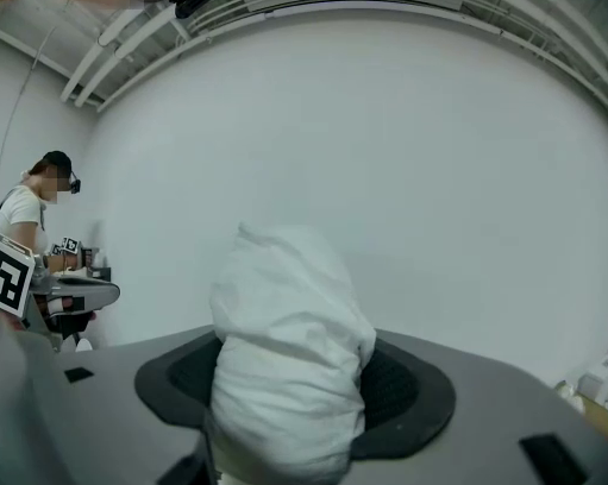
Prompt: From the point at (405, 226), how far is the point at (280, 107) in cm? Tell me briefly.
Response: Estimated: 61 centimeters.

Prompt: Work out how far the point at (217, 182) is from the point at (132, 170). (Unit: cm) Tell me briefly.
Response: I'd say 71 centimeters.

Prompt: Give the 3D distance separating the point at (320, 73) and the point at (215, 92). (Unit: cm) Tell me briefly.
Response: They're about 52 centimeters apart.

Prompt: From the camera, how far is the point at (280, 107) in cm? Tell me briefly.
Response: Looks like 58 centimeters.

Prompt: Depth-wise, which is further back, the point at (200, 252) or the point at (215, 92)? Tell me briefly.
Response: The point at (215, 92) is more distant.

